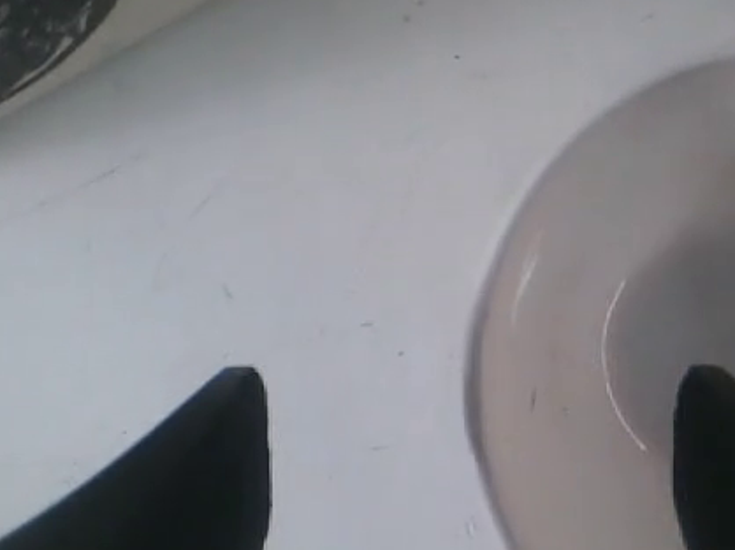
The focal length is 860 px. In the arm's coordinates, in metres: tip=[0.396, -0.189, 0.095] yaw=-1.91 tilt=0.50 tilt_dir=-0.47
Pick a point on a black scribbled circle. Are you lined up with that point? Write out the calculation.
Black scribbled circle: pixel (4, 0)
Where the gripper would land: (445, 384)
Offset right in the image ≈ -0.071 m
Offset up in the image ≈ 0.063 m
Image right, in the arm's axes = (cos(yaw), sin(yaw)) = (cos(-1.91), sin(-1.91)) = (-0.333, -0.943)
Image up, in the arm's axes = (-sin(yaw), cos(yaw)) = (0.943, -0.333)
Move = offset right × image right + offset up × image up = -0.071 × (-0.333, -0.943) + 0.063 × (0.943, -0.333) = (0.083, 0.046) m
Target = tip + move = (0.396, -0.189) + (0.083, 0.046) = (0.479, -0.143) m
Length of the move = √(0.083² + 0.046²) = 0.095 m
Lined up (within 0.02 m)? 0.095 ≥ 0.02, so no
